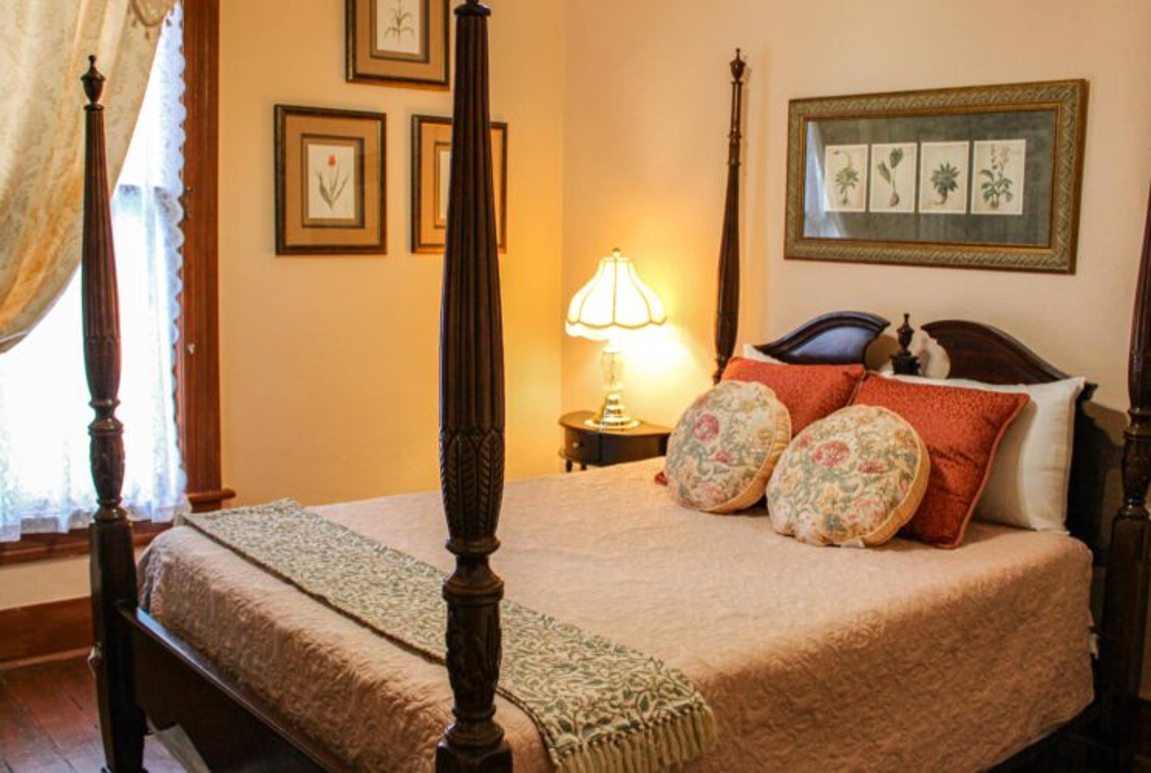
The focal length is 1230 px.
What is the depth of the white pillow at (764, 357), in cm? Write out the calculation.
Edge pixels: (741, 352), (785, 363)
Actual span ≈ 15.0 cm
Apparent span = √((785 - 741)² + (363 - 352)²) = 45 px
Distance = focal length · actual span / apparent span = 1230 · 15.0 / 45 = 410.0 cm
